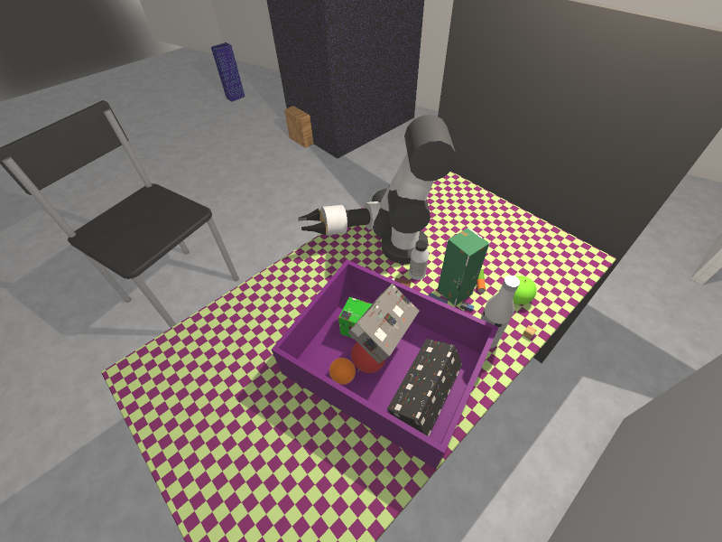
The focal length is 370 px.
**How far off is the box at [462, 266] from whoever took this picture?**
887 mm.

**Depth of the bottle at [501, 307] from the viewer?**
800 mm.

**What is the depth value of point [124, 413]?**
839 mm.

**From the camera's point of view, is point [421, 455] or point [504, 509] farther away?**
Point [504, 509].

